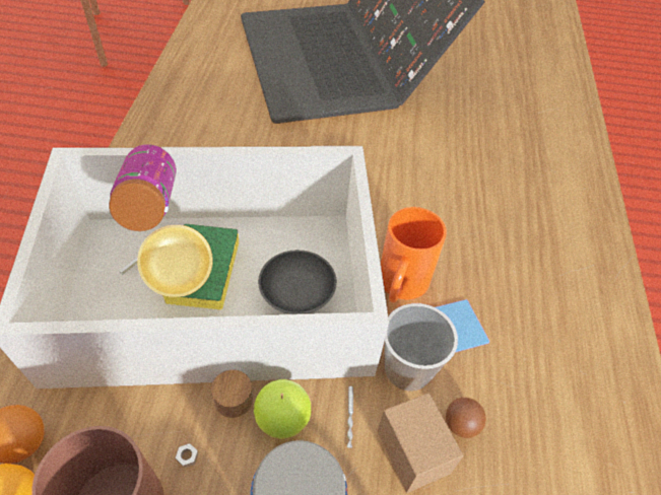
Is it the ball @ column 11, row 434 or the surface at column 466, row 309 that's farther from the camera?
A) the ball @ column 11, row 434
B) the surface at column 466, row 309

B) the surface at column 466, row 309

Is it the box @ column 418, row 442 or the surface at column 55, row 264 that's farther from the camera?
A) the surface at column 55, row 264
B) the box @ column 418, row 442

A) the surface at column 55, row 264

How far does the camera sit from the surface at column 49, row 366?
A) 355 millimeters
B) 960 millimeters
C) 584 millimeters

C) 584 millimeters

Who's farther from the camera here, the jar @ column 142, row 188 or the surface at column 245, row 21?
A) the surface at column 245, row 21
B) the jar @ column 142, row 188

A) the surface at column 245, row 21

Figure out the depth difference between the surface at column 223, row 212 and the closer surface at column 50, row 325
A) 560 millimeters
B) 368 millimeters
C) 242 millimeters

C) 242 millimeters

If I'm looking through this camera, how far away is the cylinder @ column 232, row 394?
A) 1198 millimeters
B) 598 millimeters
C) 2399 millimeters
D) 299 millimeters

B) 598 millimeters

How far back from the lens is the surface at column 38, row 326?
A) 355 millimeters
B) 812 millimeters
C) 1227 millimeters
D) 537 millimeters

D) 537 millimeters

